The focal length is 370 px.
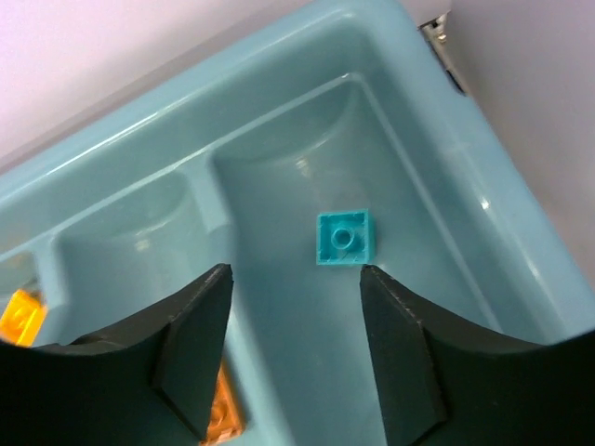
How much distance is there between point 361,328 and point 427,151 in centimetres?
11.3

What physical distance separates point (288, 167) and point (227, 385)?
5.88 inches

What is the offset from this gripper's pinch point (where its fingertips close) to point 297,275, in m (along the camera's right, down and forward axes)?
(0.002, 0.014, 0.089)

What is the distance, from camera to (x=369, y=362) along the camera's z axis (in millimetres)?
218

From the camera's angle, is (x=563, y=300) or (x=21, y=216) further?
(x=21, y=216)

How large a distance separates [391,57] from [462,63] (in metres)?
0.11

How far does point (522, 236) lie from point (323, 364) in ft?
0.44

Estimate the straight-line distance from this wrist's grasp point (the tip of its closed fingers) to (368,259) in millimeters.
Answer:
80

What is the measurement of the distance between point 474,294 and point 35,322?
291mm

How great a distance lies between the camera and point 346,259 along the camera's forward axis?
22.3 centimetres

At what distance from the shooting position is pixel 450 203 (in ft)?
0.55

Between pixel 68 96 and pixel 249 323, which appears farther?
pixel 68 96

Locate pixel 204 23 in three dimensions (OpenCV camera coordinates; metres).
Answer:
(-0.049, -0.109, 0.200)

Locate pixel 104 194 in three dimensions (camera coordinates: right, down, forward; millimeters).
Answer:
(-121, -17, 232)

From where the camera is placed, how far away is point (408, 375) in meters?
0.08

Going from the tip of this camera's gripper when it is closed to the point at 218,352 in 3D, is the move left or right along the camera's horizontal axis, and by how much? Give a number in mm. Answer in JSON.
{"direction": "left", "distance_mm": 26}

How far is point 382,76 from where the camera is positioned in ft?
0.60

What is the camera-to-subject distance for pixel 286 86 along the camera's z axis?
0.21 m

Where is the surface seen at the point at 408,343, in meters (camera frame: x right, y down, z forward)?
(0.026, 0.028, 0.084)

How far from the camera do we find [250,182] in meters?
0.25

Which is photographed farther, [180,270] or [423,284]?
[180,270]

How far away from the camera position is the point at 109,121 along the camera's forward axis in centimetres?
20.2

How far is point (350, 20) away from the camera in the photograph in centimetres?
17.9

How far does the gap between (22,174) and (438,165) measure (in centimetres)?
22.7

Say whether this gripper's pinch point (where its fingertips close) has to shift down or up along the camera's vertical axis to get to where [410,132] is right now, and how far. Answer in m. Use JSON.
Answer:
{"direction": "up", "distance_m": 0.064}

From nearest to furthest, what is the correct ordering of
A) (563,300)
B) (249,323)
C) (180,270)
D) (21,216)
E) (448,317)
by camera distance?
(448,317), (563,300), (249,323), (21,216), (180,270)

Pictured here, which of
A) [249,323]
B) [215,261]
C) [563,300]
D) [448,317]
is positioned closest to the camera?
[448,317]
